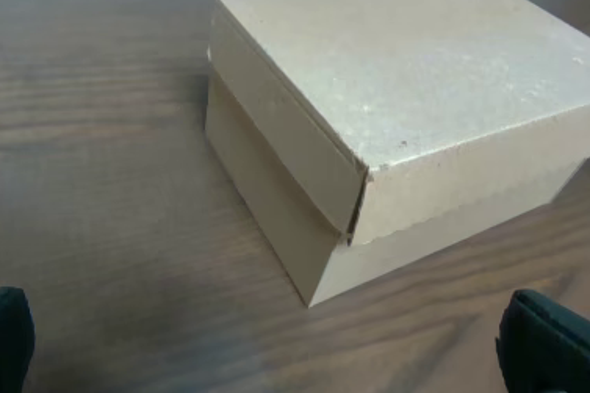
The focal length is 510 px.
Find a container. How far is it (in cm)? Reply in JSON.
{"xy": [446, 90], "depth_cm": 22.5}
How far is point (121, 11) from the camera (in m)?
0.42
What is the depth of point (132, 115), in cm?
33.6
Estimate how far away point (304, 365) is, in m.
0.23
